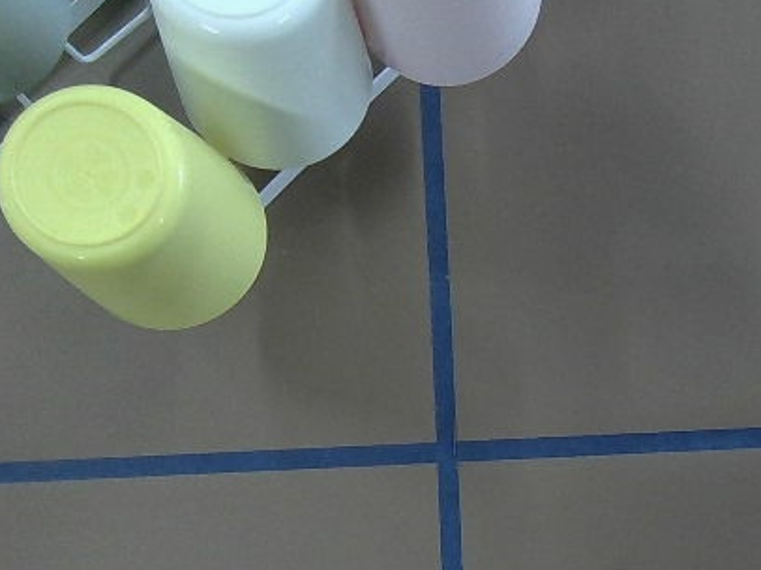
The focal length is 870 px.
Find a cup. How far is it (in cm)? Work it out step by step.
Pixel: (145, 218)
Edge pixels: (20, 118), (241, 295)
Size in pixels = sqrt((241 - 20)**2 + (295 - 118)**2) = 283 px
Physical size ~ 9.3 cm
Depth = focal length * physical size / size in pixels = 870 * 9.3 / 283 = 28.6 cm
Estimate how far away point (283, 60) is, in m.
0.279
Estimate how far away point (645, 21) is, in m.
0.419
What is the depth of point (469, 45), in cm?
31.7
